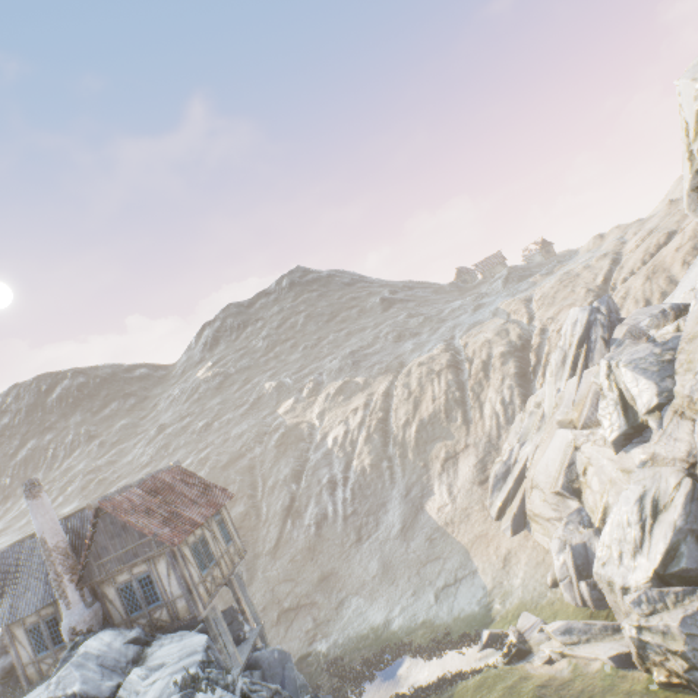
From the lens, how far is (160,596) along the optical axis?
63.3 feet

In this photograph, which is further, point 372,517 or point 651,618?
point 372,517

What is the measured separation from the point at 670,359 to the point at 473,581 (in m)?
17.5

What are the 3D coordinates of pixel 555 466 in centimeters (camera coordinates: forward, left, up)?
(3079, -1304, -744)

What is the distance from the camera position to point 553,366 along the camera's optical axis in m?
36.1

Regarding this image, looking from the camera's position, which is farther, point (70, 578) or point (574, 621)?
point (574, 621)

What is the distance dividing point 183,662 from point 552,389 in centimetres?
3072

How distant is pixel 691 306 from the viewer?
25.2m

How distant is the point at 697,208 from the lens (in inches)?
944

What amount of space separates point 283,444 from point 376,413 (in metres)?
13.4

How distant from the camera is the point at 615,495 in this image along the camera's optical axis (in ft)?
82.7

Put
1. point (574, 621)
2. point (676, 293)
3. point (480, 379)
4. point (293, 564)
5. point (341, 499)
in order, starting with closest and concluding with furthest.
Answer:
1. point (574, 621)
2. point (676, 293)
3. point (293, 564)
4. point (341, 499)
5. point (480, 379)

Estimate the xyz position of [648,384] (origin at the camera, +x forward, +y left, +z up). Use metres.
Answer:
(24.41, -15.00, -1.75)

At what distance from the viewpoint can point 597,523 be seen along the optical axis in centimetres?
2569

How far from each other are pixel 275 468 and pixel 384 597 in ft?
81.9

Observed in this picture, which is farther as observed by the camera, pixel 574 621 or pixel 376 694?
pixel 376 694

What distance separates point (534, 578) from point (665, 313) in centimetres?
1677

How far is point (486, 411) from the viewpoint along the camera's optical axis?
4516 centimetres

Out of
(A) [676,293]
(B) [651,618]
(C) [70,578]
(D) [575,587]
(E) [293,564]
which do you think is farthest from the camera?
(E) [293,564]

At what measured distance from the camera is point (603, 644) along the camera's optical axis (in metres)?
20.5

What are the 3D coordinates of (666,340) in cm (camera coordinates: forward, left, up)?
(2623, -1708, 49)

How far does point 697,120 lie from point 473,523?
1091 inches

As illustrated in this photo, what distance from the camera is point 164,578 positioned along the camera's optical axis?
19298mm
